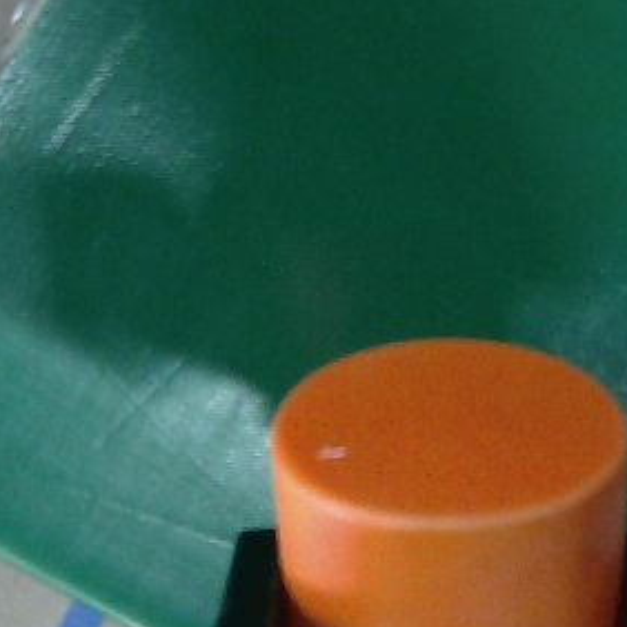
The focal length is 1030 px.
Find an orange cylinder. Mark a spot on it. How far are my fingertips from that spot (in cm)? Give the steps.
Where the fingertips would meet: at (454, 580), depth ~ 16.0 cm
Orange cylinder: at (450, 472), depth ~ 12.3 cm
Forward = object depth - fingertip depth = 12.3 - 16.0 = -3.7 cm
Right of the fingertips ~ -0.3 cm
Down from the fingertips ~ -2.7 cm
Total distance = sqrt(forward**2 + right**2 + down**2) = sqrt((-3.7)**2 + (-0.3)**2 + (-2.7)**2) = 4.6 cm
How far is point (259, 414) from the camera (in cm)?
19.7
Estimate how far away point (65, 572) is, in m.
0.20
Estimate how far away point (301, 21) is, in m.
0.18
